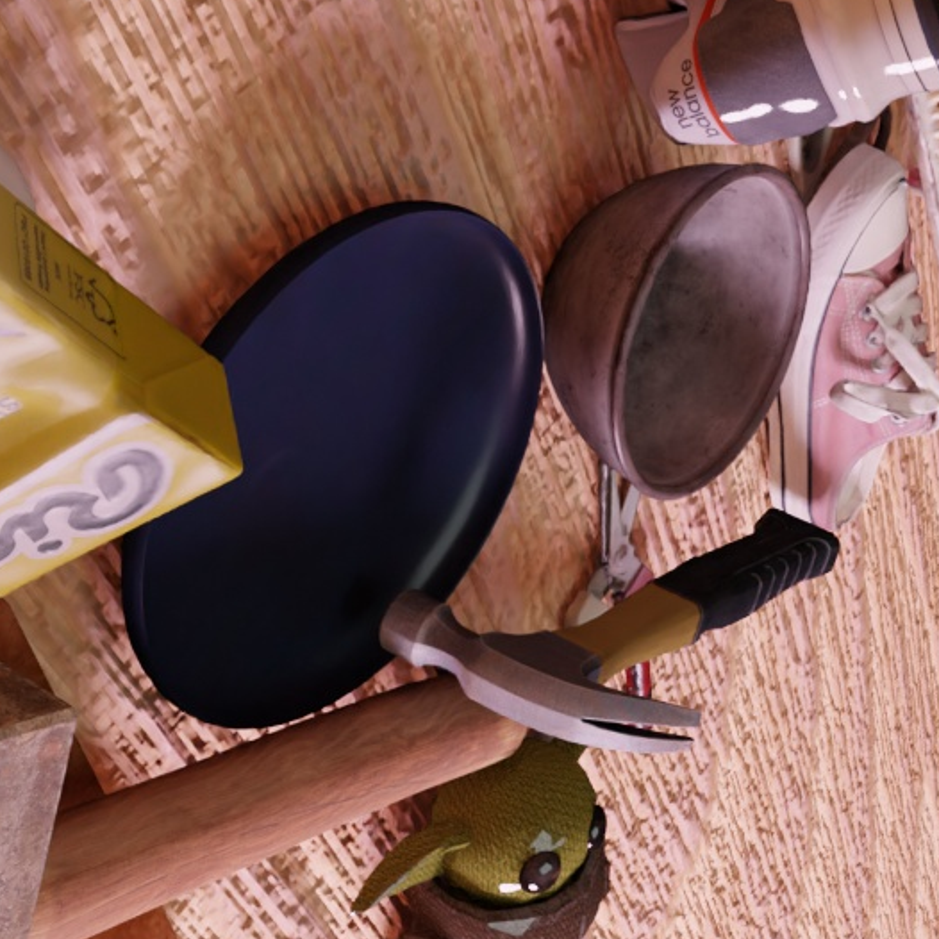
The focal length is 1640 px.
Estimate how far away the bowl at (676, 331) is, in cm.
69.0
